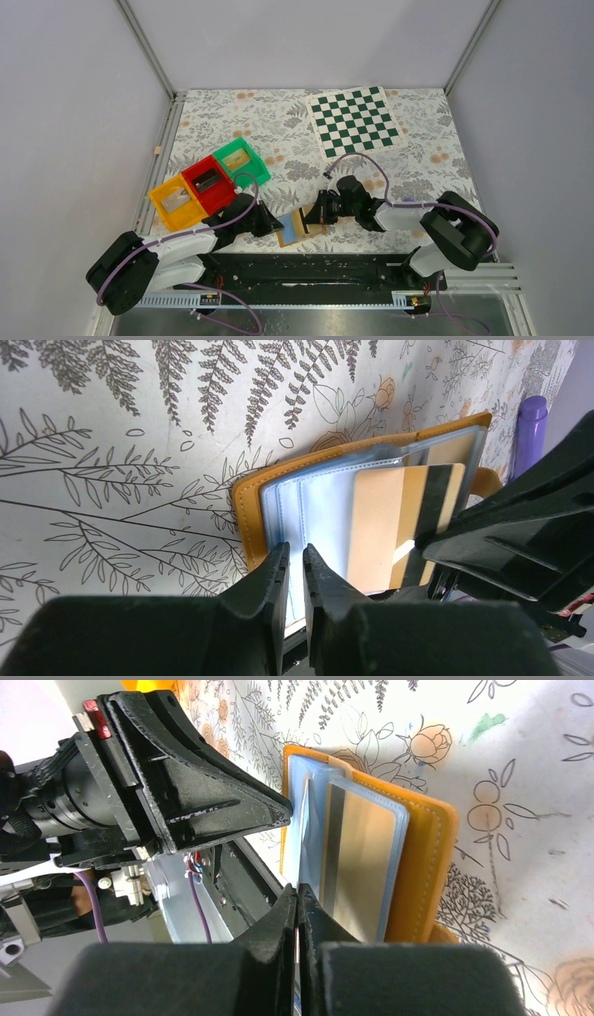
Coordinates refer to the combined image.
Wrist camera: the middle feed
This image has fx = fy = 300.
Give the lateral move that would center the gripper on the purple cylinder located at (530, 431). (in mm) 323 mm right
Would the hand remain short of the purple cylinder located at (530, 431) following a 400 mm forward move along its axis? no
